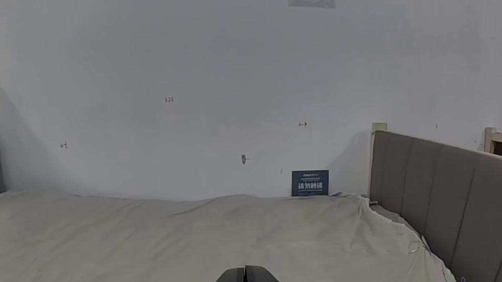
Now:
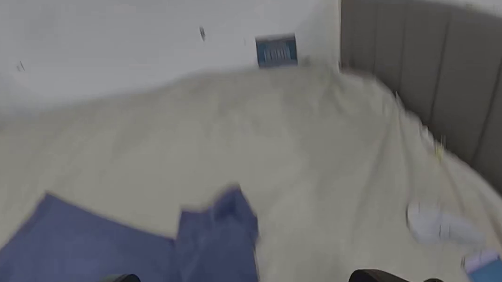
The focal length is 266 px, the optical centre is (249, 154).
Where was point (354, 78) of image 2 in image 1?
[383, 217]
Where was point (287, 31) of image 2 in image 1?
[321, 167]
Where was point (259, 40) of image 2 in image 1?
[295, 172]
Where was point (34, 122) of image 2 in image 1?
[67, 201]
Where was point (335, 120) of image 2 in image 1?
[366, 260]
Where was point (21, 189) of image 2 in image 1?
[50, 269]
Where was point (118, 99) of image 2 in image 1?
[155, 205]
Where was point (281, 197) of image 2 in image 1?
out of view
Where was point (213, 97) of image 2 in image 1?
[250, 224]
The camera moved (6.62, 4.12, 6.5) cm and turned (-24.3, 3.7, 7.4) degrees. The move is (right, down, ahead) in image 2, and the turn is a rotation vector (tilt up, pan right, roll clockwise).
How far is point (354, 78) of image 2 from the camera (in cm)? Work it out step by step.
In image 1: (383, 217)
Lens distortion: too large to triangulate
Estimated depth ≈ 80.0 cm
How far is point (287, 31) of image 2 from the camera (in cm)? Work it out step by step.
In image 1: (321, 167)
Lens distortion: too large to triangulate
Estimated depth ≈ 108.5 cm
